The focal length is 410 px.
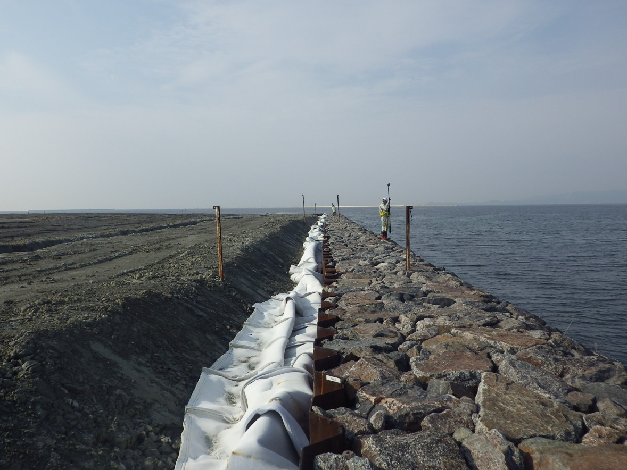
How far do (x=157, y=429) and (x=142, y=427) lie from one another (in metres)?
0.13

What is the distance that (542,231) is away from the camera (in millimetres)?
37922

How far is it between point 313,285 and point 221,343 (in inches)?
95.6

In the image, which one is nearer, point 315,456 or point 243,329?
point 315,456

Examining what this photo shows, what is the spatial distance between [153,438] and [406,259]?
20.2ft

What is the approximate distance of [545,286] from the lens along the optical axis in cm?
1334

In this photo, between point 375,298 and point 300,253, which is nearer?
point 375,298

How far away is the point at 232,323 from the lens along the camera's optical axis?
6.64 metres

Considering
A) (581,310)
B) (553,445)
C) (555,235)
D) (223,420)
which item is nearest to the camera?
(553,445)

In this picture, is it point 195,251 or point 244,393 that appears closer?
point 244,393

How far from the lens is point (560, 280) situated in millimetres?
14306

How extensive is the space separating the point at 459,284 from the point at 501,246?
66.5 feet

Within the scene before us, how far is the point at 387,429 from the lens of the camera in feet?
8.95

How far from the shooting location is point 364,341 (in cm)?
427

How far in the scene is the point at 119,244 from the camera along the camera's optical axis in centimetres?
1452

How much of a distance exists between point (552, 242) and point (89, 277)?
27967mm

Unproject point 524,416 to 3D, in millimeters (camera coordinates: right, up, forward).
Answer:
(1372, -1186, 2672)

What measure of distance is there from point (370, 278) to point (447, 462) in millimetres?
5352

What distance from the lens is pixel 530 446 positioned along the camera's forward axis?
7.77 ft

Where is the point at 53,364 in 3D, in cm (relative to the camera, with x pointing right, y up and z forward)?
(-234, -117, 371)

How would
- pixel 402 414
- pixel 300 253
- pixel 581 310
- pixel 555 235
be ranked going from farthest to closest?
1. pixel 555 235
2. pixel 300 253
3. pixel 581 310
4. pixel 402 414

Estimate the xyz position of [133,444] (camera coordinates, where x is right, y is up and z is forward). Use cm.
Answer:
(-145, -170, 333)

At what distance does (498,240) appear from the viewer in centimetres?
2977
